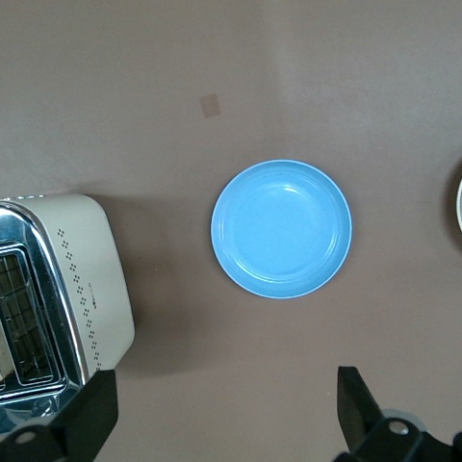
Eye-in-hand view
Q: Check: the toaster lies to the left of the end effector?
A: yes
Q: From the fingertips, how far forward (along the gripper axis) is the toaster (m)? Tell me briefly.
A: 0.208 meters in the pointing direction.
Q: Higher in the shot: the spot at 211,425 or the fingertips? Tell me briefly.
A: In the shot, the fingertips appear higher than the spot at 211,425.
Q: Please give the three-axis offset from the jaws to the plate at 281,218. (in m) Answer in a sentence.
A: Head 0.050 meters to the right, 0.052 meters up and 0.383 meters forward.
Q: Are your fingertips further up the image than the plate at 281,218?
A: No.
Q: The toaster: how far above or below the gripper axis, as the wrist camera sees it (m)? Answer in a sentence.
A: Offset is 0.026 meters up.
